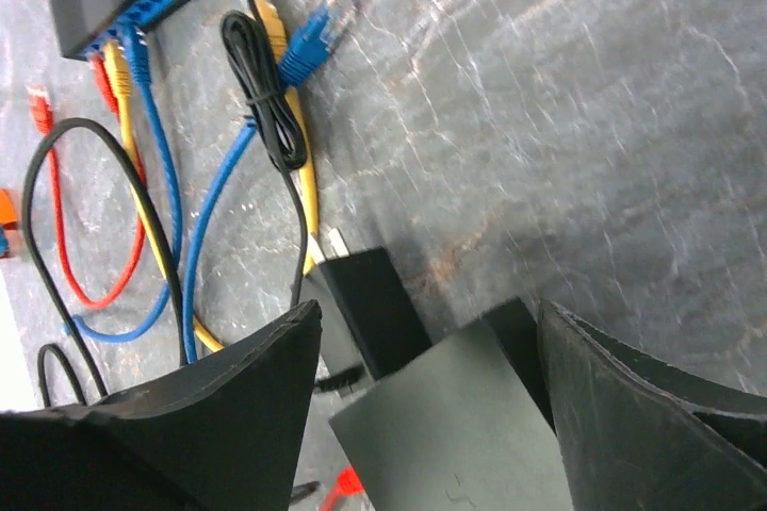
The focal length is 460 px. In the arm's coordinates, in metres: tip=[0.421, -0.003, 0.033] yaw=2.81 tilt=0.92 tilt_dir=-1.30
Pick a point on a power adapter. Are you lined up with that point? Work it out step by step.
Power adapter: at (373, 330)
Where the gripper would land, going straight down: (471, 293)
Offset right in the picture ≈ -0.026 m
Offset up in the picture ≈ -0.012 m
Picture right, in the arm's axes = (cos(yaw), sin(yaw)) = (cos(2.81), sin(2.81)) = (-0.946, 0.326)
Picture up, in the arm's axes = (-sin(yaw), cos(yaw)) = (-0.326, -0.946)
Move = offset right × picture right + offset up × picture up = -0.026 × (-0.946, 0.326) + (-0.012) × (-0.326, -0.946) = (0.029, 0.003) m
Target = tip + move = (0.421, -0.003) + (0.029, 0.003) = (0.450, 0.000) m
Distance to move = √(0.029² + 0.003²) = 0.029 m
Lined up (within 0.02 m)? 0.029 ≥ 0.02, so no
